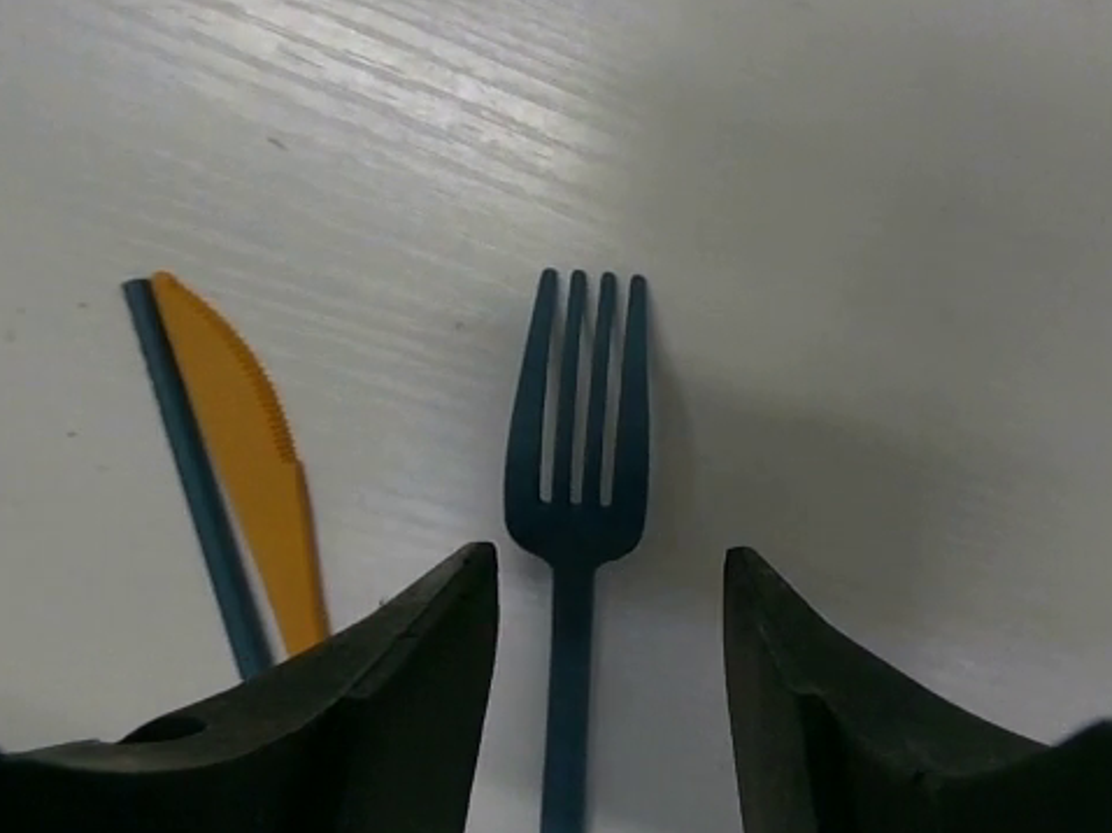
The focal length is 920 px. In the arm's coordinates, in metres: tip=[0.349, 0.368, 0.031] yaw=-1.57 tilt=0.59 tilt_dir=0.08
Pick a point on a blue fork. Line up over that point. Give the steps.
Blue fork: at (575, 534)
Going straight down, the gripper lands at: (606, 565)
Error right in the picture ≈ -0.005 m
Error up in the picture ≈ 0.005 m
Picture right, in the arm's axes = (cos(yaw), sin(yaw)) = (cos(-1.57), sin(-1.57)) = (0.001, -1.000)
Picture up, in the arm's axes = (-sin(yaw), cos(yaw)) = (1.000, 0.001)
Move = error right × picture right + error up × picture up = -0.005 × (0.001, -1.000) + 0.005 × (1.000, 0.001) = (0.005, 0.005) m
New position = tip + move = (0.349, 0.368) + (0.005, 0.005) = (0.354, 0.373) m
Length of the move = √(0.005² + 0.005²) = 0.007 m
Lined up before the move (within 0.02 m)? 0.007 < 0.02, so yes
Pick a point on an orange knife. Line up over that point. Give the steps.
Orange knife: at (250, 457)
Going straight down, the gripper lands at: (606, 565)
Error right in the picture ≈ -0.063 m
Error up in the picture ≈ 0.014 m
Picture right, in the arm's axes = (cos(yaw), sin(yaw)) = (cos(-1.57), sin(-1.57)) = (0.001, -1.000)
Picture up, in the arm's axes = (-sin(yaw), cos(yaw)) = (1.000, 0.001)
Move = error right × picture right + error up × picture up = -0.063 × (0.001, -1.000) + 0.014 × (1.000, 0.001) = (0.014, 0.063) m
New position = tip + move = (0.349, 0.368) + (0.014, 0.063) = (0.363, 0.431) m
Length of the move = √(0.014² + 0.063²) = 0.065 m
Lined up before the move (within 0.02 m)? 0.065 ≥ 0.02, so no
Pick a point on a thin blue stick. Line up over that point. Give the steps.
Thin blue stick: at (191, 480)
Going straight down, the gripper lands at: (606, 565)
Error right in the picture ≈ -0.074 m
Error up in the picture ≈ 0.010 m
Picture right, in the arm's axes = (cos(yaw), sin(yaw)) = (cos(-1.57), sin(-1.57)) = (0.001, -1.000)
Picture up, in the arm's axes = (-sin(yaw), cos(yaw)) = (1.000, 0.001)
Move = error right × picture right + error up × picture up = -0.074 × (0.001, -1.000) + 0.010 × (1.000, 0.001) = (0.010, 0.074) m
New position = tip + move = (0.349, 0.368) + (0.010, 0.074) = (0.359, 0.442) m
Length of the move = √(0.010² + 0.074²) = 0.075 m
Lined up before the move (within 0.02 m)? 0.075 ≥ 0.02, so no
